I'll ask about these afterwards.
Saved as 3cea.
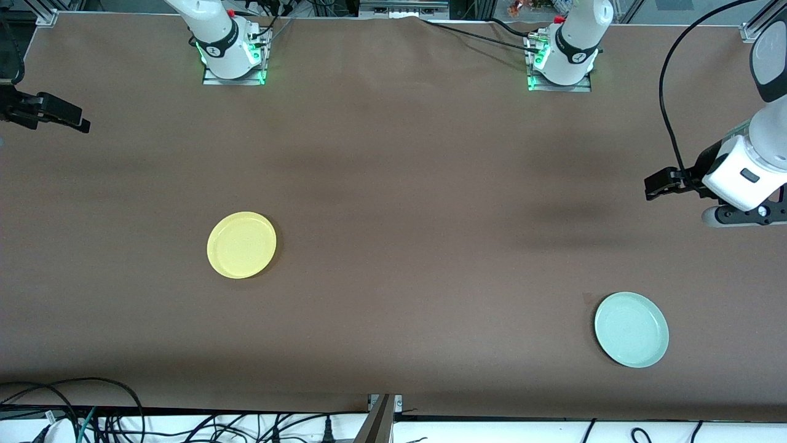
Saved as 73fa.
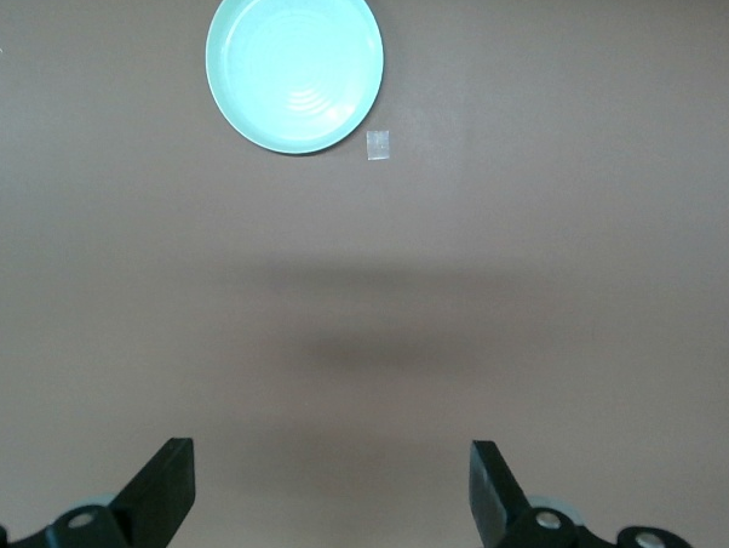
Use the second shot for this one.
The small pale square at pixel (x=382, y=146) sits 20 inches from the camera.
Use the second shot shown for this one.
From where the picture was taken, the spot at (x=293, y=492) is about 23 inches away.
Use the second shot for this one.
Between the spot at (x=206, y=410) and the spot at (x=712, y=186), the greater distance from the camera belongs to the spot at (x=206, y=410).
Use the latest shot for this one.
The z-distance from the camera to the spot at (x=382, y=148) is 20 inches.
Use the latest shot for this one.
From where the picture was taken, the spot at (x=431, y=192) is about 20 inches away.
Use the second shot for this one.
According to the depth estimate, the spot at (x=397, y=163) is 20 inches from the camera.
